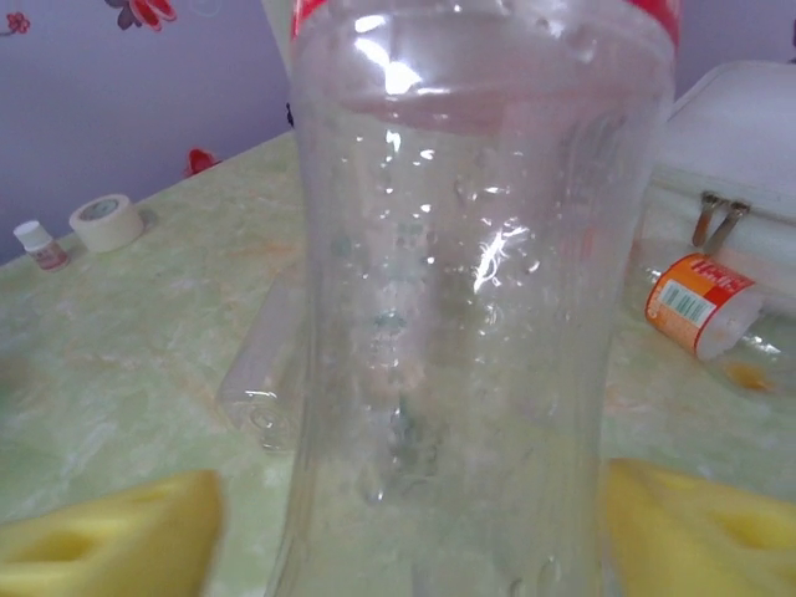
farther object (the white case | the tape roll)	The tape roll
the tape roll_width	67 mm
